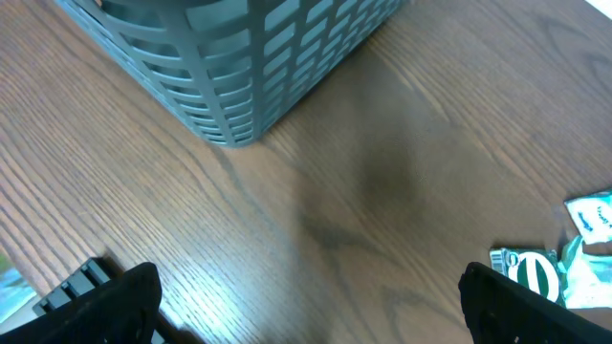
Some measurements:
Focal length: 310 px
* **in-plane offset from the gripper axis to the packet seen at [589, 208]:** Right: 0.326 m; down: 0.122 m.
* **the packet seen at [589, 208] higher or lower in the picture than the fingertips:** Higher.
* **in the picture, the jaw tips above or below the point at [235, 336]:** Above.
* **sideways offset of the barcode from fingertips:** Right: 0.206 m.
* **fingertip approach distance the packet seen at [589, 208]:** 0.232 m.
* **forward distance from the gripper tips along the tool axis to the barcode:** 0.194 m.
